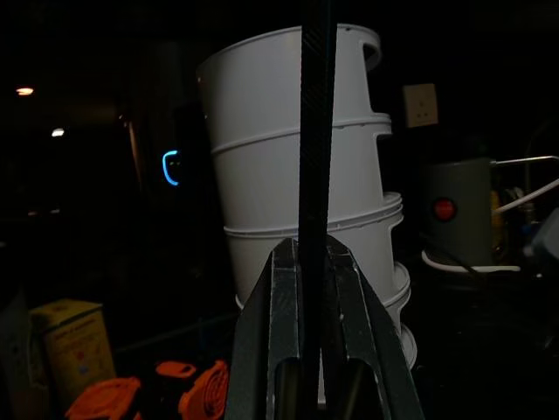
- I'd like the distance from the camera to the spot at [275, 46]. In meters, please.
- 0.358 meters.
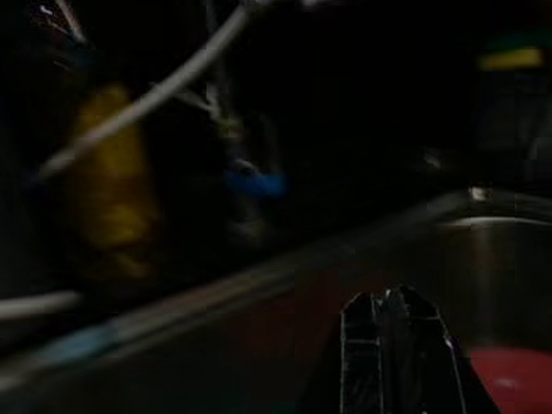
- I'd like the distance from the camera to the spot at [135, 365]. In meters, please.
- 0.454 meters.
